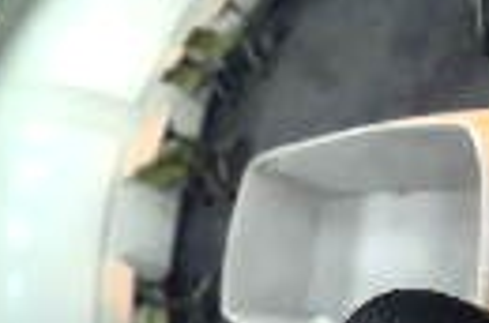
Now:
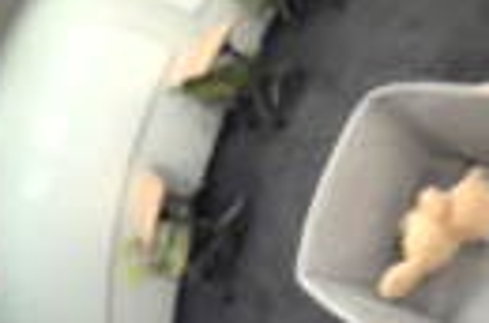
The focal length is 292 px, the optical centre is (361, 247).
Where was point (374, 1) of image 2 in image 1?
[296, 67]
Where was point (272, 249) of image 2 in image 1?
hidden
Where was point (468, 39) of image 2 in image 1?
[379, 84]
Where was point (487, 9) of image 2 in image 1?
[391, 52]
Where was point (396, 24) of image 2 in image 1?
[317, 84]
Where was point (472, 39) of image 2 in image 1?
[382, 83]
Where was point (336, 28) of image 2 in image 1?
[267, 98]
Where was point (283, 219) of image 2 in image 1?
hidden
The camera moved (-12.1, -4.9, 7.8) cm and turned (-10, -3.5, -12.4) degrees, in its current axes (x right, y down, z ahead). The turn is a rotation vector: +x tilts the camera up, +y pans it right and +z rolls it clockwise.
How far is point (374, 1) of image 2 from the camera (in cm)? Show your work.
Match in image 1: (296, 67)
Lens distortion: too large to triangulate
Estimated depth ≈ 152.8 cm
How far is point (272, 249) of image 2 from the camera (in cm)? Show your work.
Match in image 1: hidden, so can't triangulate
Estimated depth ≈ 163.3 cm
